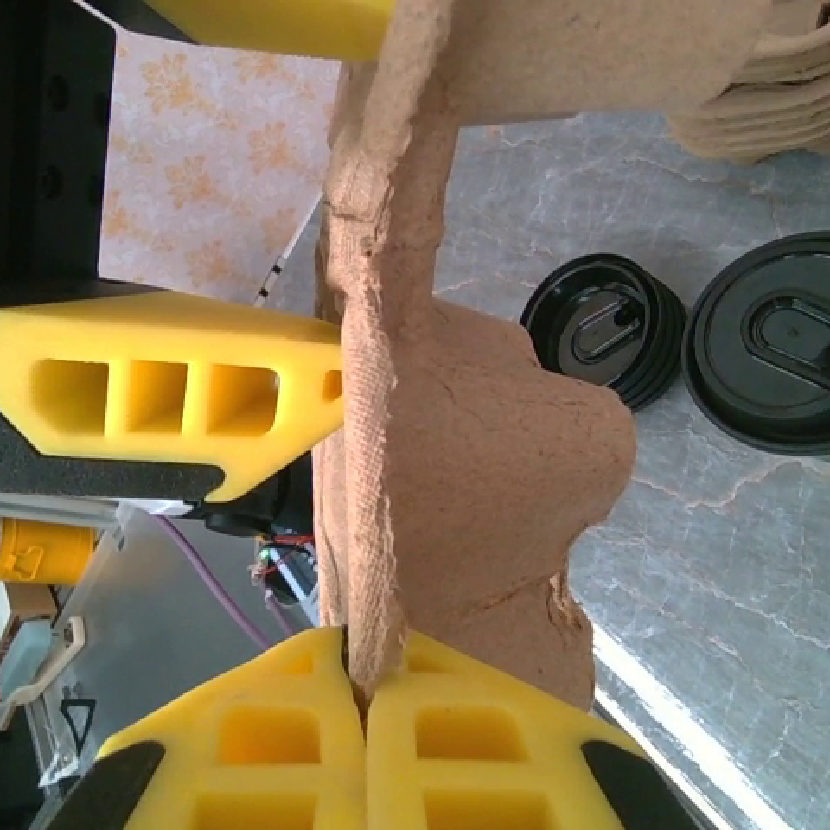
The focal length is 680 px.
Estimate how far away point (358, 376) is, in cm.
7.4
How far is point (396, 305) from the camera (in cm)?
8.3
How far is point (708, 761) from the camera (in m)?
0.34
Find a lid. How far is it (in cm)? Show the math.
Position in the image: (801, 332)
Edge pixels: (798, 236), (798, 453)
Size in the image = 453 − 236 = 217 px
Physical size ≈ 8.5 cm
Depth = focal length × physical size / size in the image = 680 × 8.5 / 217 = 26.6 cm
